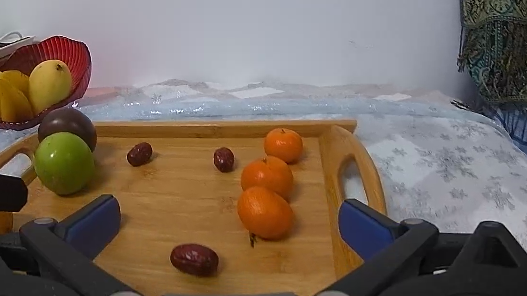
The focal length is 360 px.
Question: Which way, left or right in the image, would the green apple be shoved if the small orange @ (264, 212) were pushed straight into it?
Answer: Left.

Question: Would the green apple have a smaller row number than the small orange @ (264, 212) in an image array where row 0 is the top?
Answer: Yes.

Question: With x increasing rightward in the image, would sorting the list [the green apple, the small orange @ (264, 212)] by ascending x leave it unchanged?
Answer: Yes.

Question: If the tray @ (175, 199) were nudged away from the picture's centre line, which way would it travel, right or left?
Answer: Left.

